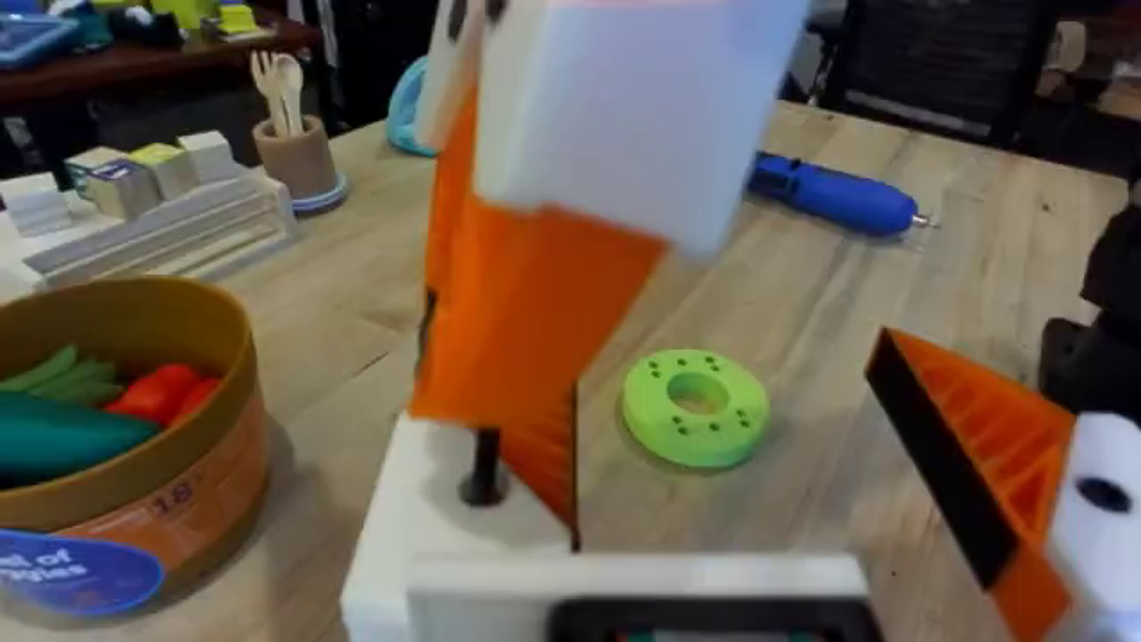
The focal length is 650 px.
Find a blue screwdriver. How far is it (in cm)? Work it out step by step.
Pixel: (829, 189)
Edge pixels: (830, 221), (844, 173)
Size in pixels = sqrt((844 - 830)^2 + (221 - 173)^2) = 50 px
True size: about 4.5 cm
Depth = focal length * true size / size in pixels = 650 * 4.5 / 50 = 58.5 cm
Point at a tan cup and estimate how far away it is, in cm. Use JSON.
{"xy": [293, 159], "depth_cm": 55.4}
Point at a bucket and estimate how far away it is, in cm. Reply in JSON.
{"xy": [161, 482], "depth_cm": 25.2}
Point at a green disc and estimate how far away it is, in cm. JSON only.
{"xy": [694, 409], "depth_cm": 40.3}
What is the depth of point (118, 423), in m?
0.25
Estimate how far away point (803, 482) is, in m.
0.37
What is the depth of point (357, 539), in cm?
32.4
